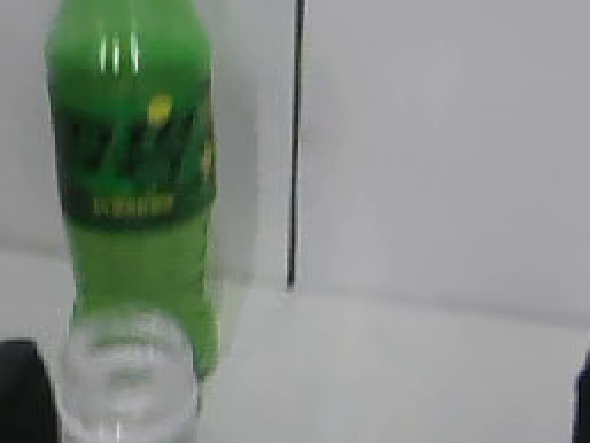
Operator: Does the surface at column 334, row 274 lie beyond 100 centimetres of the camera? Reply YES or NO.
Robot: NO.
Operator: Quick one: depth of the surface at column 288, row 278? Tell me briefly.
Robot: Maybe 52.3 centimetres.
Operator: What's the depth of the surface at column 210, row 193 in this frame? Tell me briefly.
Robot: Maybe 42.1 centimetres.
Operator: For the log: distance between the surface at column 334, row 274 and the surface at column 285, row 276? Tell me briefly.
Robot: Just about 2.3 centimetres.
